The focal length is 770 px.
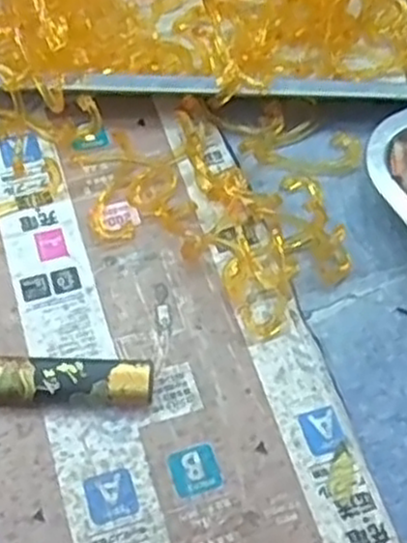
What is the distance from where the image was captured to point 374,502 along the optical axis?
319mm

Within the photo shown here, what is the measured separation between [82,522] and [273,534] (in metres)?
0.08

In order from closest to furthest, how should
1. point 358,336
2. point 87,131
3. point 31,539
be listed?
point 31,539 < point 358,336 < point 87,131

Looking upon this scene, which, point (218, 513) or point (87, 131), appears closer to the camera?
point (218, 513)

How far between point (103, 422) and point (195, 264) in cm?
9.0

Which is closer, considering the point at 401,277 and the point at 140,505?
the point at 140,505

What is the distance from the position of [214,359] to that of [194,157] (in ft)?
0.36

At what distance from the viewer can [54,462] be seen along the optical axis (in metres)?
0.32

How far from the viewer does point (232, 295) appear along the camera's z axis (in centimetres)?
36.4

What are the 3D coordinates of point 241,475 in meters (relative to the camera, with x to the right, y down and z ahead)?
(0.016, 0.086, 0.324)

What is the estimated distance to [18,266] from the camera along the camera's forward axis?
37.2 cm

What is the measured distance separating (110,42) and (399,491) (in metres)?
0.27

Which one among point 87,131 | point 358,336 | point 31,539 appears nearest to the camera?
point 31,539

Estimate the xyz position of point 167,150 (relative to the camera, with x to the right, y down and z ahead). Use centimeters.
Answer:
(-1.9, -6.4, 41.0)

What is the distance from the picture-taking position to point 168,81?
41.1 cm

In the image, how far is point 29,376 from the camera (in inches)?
13.00

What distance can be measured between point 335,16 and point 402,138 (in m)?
0.09

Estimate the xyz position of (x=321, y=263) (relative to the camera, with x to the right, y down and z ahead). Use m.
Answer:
(0.057, -0.004, 0.374)

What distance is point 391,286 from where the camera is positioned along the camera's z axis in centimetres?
37.1

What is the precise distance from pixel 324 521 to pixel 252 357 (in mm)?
79

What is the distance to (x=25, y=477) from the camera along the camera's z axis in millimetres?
320

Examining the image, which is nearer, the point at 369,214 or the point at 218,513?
the point at 218,513

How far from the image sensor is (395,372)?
34.8cm
